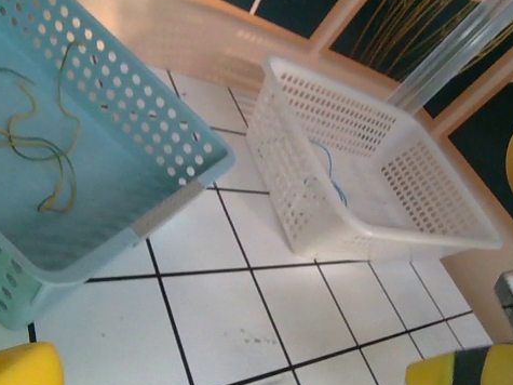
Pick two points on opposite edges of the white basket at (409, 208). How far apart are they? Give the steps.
Real size ≈ 35.8 cm
Edge pixels: (248, 137), (498, 246)
Apparent size = √((498 − 248)² + (246 − 137)²) = 273 px
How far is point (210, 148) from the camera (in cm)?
37.9
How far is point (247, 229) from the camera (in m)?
0.45
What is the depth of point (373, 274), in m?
0.54
